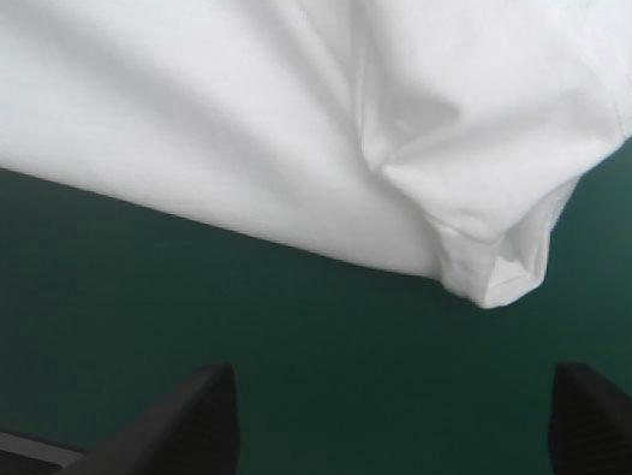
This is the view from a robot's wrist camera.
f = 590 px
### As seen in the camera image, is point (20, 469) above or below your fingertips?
below

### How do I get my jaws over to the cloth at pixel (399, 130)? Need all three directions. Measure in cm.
right by 0, up by 5 and forward by 4

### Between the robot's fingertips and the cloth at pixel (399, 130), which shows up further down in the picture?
the robot's fingertips

